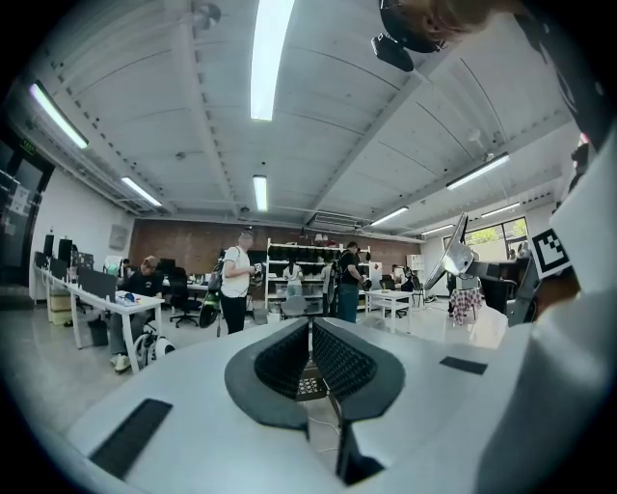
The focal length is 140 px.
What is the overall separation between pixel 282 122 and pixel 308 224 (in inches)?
123.27

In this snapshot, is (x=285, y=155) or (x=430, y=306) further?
(x=430, y=306)

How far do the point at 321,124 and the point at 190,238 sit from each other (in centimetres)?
422.9

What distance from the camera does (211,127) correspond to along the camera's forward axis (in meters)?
1.32

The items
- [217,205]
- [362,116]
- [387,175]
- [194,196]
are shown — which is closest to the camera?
[362,116]

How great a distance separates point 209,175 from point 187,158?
0.53 meters

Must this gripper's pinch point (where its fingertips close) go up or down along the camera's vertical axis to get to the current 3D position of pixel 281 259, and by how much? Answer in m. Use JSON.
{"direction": "down", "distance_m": 0.245}

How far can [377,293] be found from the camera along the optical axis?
2.48 meters

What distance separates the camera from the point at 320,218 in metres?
3.85

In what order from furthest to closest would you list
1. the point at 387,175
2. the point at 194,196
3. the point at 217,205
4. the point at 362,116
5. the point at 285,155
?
the point at 217,205, the point at 194,196, the point at 387,175, the point at 285,155, the point at 362,116

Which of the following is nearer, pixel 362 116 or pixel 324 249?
pixel 362 116

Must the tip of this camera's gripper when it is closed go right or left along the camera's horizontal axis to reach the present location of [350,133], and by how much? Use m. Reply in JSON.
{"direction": "right", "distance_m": 0.521}

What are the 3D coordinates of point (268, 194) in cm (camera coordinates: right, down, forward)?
(-91.1, -118.3, 310.3)

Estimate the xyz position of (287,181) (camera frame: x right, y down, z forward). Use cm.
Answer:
(-41.0, -125.7, 265.3)

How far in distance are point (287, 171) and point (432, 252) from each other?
19.896ft

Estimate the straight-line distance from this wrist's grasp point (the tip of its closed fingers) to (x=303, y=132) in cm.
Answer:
209.6

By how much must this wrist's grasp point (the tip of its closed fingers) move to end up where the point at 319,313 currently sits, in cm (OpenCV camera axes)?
(26.1, 164.6, 342.8)

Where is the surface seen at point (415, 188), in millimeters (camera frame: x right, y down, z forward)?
(2281, -1247, 2580)

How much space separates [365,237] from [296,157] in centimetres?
381.1

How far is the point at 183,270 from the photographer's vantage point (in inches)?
104.49

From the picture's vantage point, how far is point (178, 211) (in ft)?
11.34

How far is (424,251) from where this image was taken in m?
5.16

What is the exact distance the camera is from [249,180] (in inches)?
100.98

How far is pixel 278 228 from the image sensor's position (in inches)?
166.72

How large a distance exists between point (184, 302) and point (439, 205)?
21.444 feet

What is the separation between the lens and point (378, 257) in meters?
4.97

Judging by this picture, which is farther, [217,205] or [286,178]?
[217,205]
